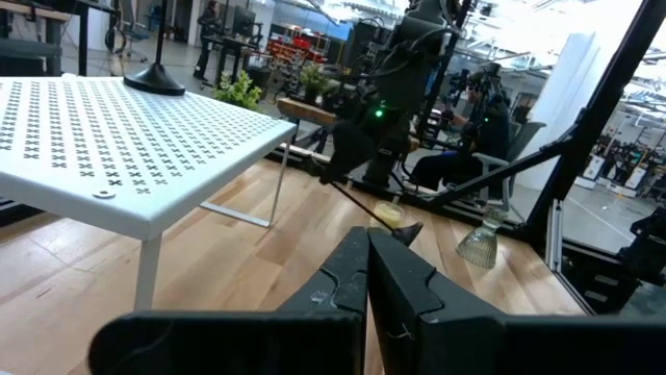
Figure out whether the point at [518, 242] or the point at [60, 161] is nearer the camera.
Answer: Of the two, the point at [60, 161] and the point at [518, 242], the one nearest the camera is the point at [60, 161].
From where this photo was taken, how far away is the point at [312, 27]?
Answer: The point at [312, 27] lies at roughly 140.1 inches from the camera.
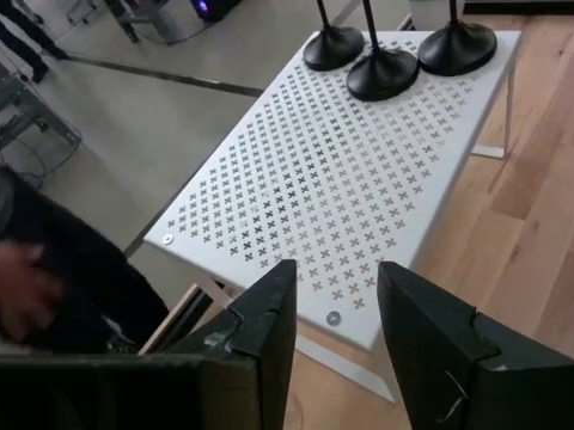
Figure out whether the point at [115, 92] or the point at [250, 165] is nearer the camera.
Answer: Of the two, the point at [250, 165] and the point at [115, 92], the one nearest the camera is the point at [250, 165].
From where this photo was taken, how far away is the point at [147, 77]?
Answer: The point at [147, 77] lies at roughly 121.9 inches from the camera.
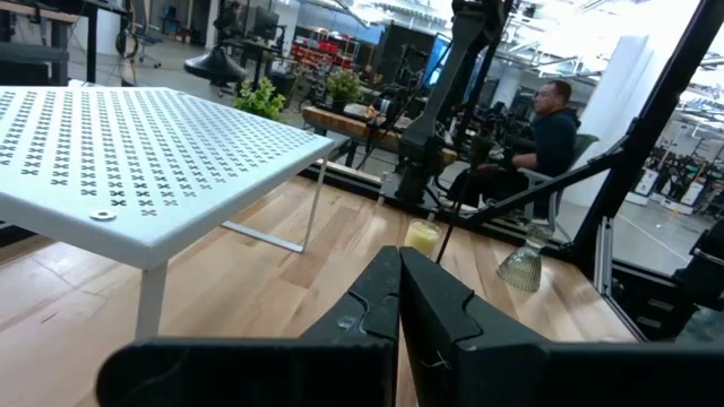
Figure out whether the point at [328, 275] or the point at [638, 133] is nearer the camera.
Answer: Of the two, the point at [638, 133] and the point at [328, 275], the one nearest the camera is the point at [328, 275].
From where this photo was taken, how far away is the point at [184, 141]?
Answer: The point at [184, 141] lies at roughly 11.7 inches from the camera.
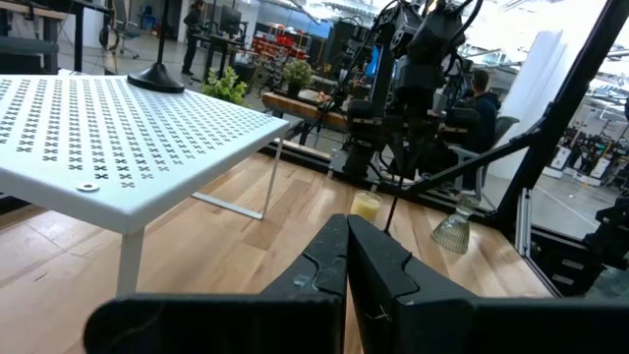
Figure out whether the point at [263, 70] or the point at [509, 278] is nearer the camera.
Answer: Of the two, the point at [509, 278] and the point at [263, 70], the one nearest the camera is the point at [509, 278].
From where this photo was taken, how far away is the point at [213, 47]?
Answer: The point at [213, 47] lies at roughly 133.9 inches from the camera.
